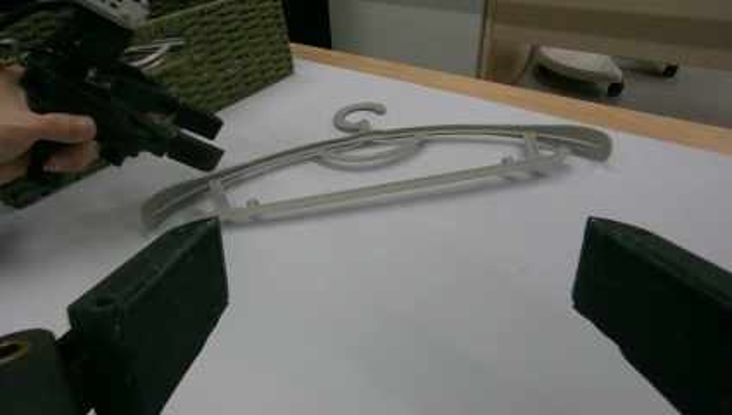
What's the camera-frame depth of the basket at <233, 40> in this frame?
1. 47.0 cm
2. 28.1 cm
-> 1.
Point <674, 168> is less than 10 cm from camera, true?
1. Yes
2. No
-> 2.
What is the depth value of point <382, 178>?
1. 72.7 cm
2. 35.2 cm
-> 2.
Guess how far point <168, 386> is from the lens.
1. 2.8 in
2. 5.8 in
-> 1.
